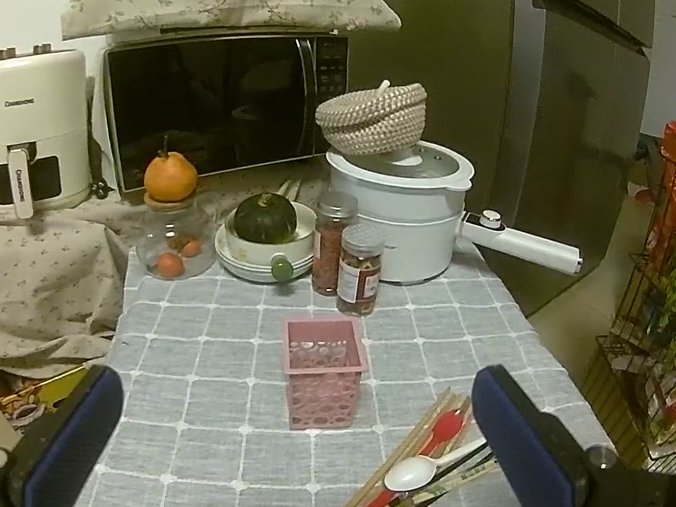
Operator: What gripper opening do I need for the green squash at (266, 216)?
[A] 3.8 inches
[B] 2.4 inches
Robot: A
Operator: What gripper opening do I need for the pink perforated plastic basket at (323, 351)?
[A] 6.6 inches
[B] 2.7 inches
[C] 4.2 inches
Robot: B
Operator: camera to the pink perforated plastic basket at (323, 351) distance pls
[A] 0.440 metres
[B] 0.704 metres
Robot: A
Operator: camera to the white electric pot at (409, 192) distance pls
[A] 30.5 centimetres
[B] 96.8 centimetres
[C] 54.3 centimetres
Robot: C
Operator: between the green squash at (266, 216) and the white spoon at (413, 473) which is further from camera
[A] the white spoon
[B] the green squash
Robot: B
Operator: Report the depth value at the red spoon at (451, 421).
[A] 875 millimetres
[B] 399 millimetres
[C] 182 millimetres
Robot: B
